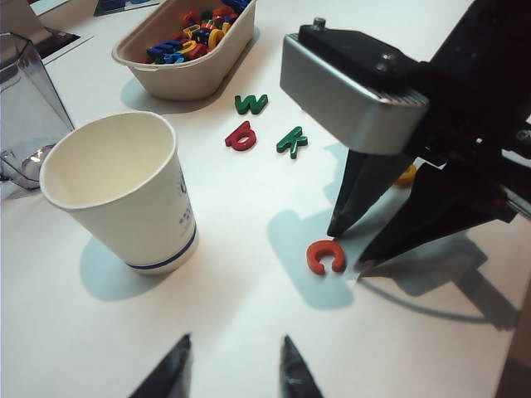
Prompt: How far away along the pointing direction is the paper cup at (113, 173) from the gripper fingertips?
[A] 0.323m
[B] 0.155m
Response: B

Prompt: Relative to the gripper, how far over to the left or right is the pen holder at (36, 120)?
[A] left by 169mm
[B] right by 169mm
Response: A

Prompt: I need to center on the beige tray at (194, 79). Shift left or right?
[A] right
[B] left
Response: B

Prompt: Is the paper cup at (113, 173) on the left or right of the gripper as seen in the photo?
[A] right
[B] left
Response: B

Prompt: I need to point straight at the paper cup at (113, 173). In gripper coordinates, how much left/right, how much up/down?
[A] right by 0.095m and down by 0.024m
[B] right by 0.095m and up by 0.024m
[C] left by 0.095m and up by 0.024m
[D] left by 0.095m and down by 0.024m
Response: D

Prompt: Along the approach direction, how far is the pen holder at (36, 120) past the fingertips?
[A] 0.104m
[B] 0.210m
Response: B

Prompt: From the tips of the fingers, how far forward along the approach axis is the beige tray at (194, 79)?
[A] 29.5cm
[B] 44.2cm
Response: A

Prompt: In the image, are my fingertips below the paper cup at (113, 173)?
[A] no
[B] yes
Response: B

